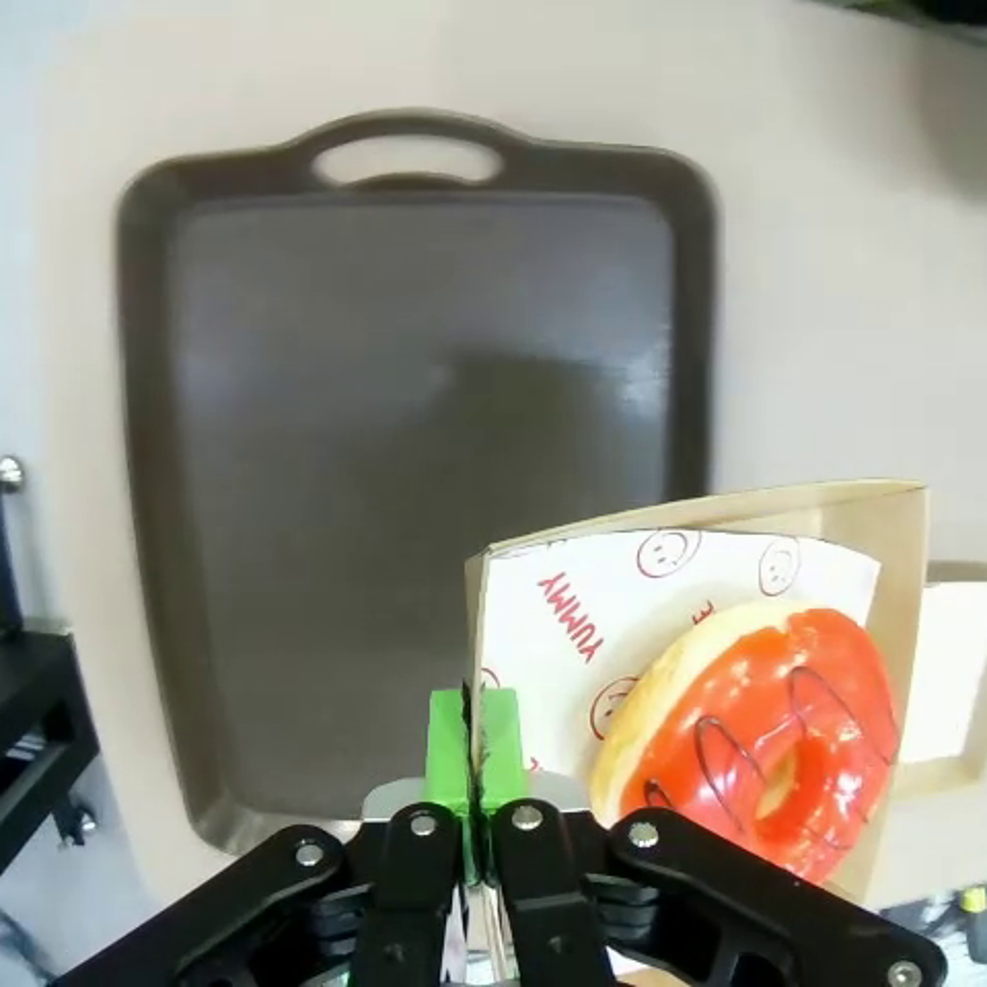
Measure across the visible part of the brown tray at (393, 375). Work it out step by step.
Real size: about 28.8 cm
Opposite edges: (133, 493), (706, 456)
Size in the image = sqrt((706 - 133)^2 + (493 - 456)^2) = 574 px
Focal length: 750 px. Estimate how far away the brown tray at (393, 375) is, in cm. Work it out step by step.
Depth = focal length * real size / size in the image = 750 * 28.8 / 574 = 37.6 cm
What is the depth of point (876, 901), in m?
0.45
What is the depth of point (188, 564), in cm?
37.6
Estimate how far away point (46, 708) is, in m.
1.11
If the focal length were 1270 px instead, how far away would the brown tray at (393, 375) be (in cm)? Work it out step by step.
Depth = focal length * real size / size in the image = 1270 * 28.8 / 574 = 63.7 cm
